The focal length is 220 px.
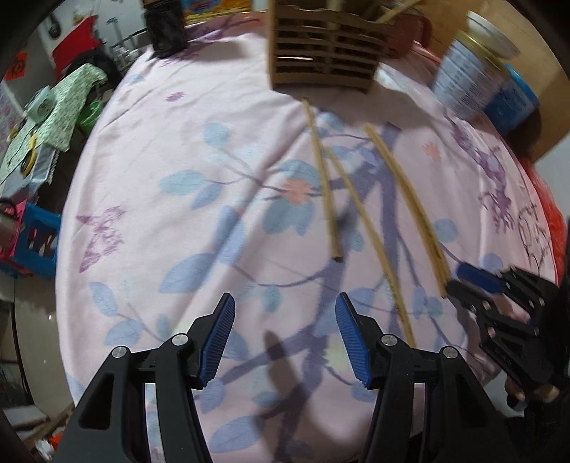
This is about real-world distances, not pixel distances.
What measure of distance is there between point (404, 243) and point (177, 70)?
15.77 inches

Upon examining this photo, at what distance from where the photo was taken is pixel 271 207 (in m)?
0.178

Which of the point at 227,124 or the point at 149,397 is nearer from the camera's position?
the point at 149,397

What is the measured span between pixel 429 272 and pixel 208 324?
189mm

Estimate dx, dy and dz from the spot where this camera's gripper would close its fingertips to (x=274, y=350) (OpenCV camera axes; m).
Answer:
(-0.008, 0.044, 0.015)

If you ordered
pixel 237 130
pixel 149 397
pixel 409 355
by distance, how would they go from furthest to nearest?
pixel 237 130
pixel 149 397
pixel 409 355

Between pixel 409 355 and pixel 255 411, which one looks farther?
pixel 255 411

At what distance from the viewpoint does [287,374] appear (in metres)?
0.140

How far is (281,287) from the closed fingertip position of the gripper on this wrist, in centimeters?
2.9

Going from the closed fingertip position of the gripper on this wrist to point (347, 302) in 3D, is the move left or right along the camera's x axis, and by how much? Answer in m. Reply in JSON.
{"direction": "right", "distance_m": 0.032}

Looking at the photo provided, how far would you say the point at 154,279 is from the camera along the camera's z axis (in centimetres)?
15.1

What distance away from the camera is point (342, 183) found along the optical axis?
0.191 metres

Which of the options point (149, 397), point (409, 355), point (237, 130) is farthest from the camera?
point (237, 130)

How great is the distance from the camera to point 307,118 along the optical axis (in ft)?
0.695

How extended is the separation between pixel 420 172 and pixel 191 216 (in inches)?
9.59

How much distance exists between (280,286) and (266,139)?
0.460ft

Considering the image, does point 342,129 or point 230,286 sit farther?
point 342,129

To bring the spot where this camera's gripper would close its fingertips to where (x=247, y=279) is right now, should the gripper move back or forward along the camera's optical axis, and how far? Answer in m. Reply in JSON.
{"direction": "forward", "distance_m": 0.028}

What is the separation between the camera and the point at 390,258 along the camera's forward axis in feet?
0.572

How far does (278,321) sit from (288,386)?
2.05 inches

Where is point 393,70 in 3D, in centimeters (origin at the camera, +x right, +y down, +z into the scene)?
(20.4, -32.8, 28.5)

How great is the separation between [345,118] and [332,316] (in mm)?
214

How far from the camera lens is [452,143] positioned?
0.239 metres

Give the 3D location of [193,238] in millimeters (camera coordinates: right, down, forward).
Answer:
(-74, -3, 164)

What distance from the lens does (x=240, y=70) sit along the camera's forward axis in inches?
9.43

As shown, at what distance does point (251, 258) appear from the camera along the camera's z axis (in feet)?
0.538

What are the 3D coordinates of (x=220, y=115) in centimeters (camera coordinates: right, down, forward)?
(-7.3, -14.0, 20.6)
